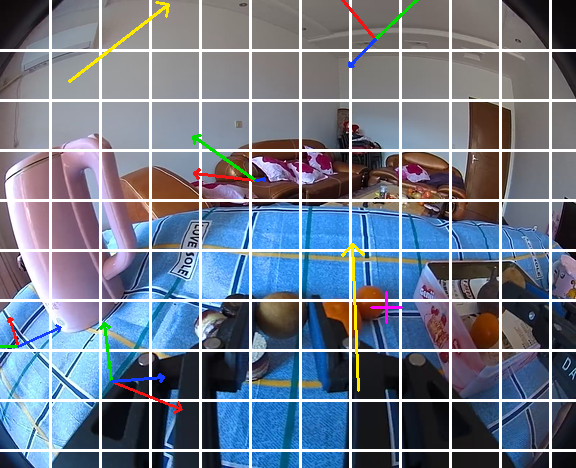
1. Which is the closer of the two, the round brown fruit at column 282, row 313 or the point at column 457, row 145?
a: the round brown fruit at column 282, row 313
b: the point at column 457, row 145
a
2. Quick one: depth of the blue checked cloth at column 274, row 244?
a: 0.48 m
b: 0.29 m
b
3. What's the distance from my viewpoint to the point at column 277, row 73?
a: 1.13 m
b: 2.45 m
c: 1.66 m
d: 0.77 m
b
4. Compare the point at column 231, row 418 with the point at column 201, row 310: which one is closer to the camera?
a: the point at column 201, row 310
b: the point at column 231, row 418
b
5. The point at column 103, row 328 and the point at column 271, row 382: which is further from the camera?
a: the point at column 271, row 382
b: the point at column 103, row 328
b
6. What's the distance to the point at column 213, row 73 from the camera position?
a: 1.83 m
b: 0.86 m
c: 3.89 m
a
